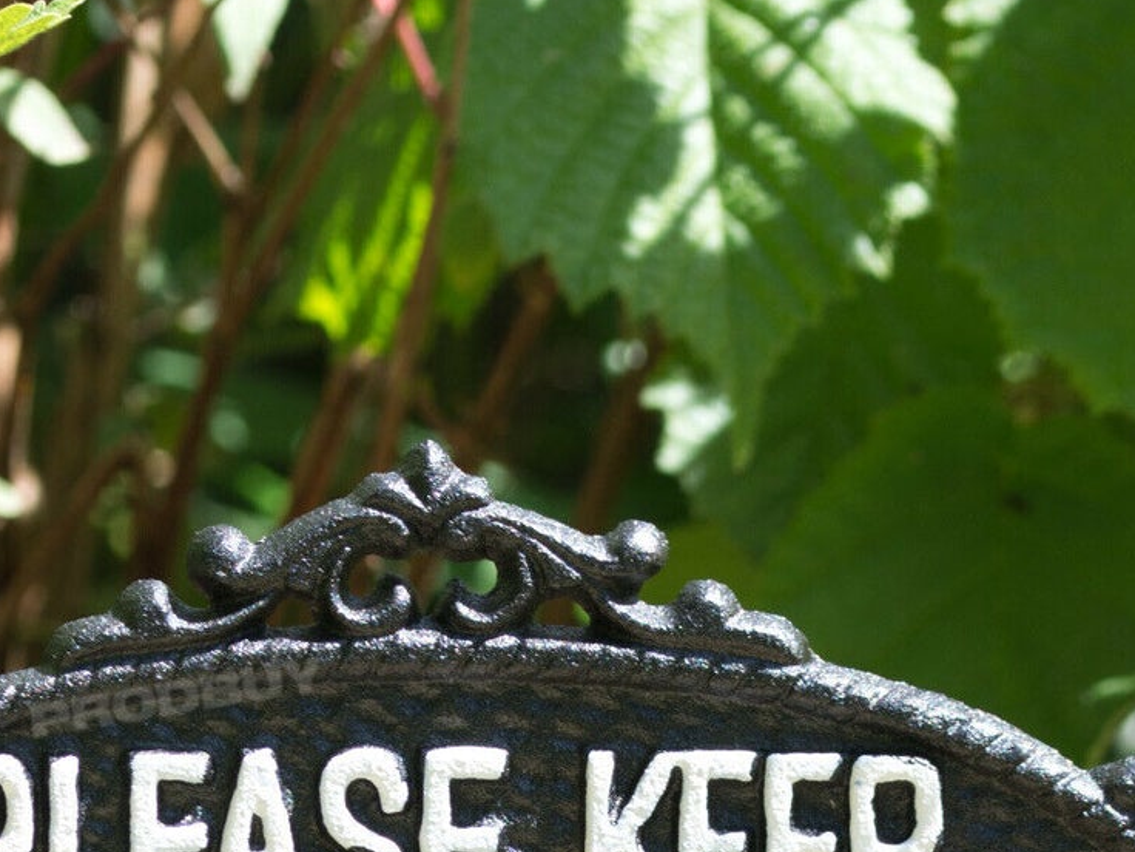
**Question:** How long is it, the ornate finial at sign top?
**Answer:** approximately 9.3 cm

